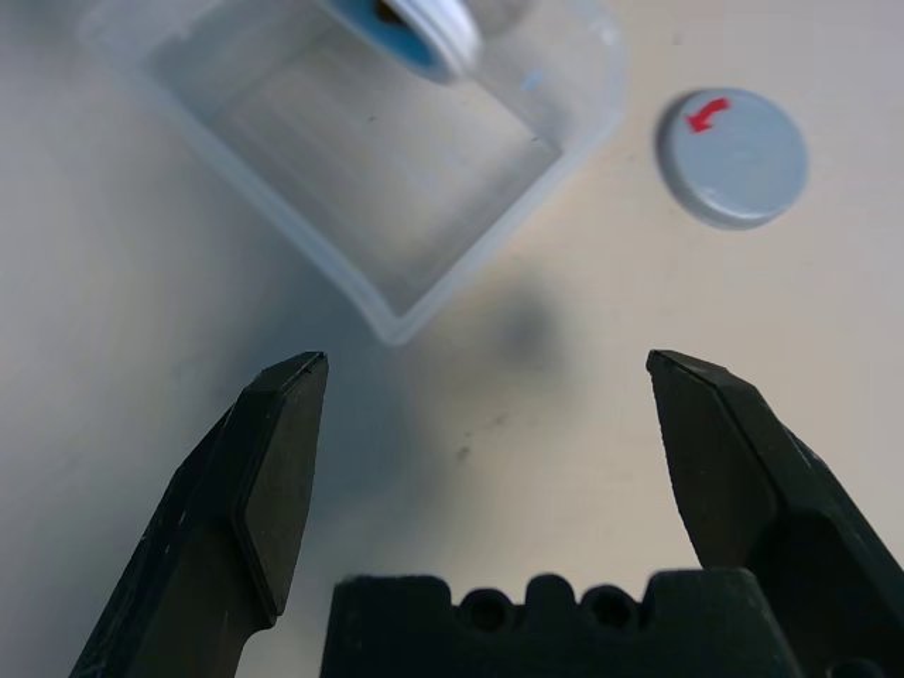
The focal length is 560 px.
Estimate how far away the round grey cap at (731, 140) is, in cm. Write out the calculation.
True size ≈ 4.9 cm
Edge pixels: (731, 88), (731, 228)
Size in pixels = 228 − 88 = 140 px
Distance = focal length × true size ÷ size in pixels = 560 × 4.9 ÷ 140 = 19.6 cm
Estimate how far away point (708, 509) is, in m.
0.096
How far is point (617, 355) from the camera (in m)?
0.179
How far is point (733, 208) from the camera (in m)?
0.178
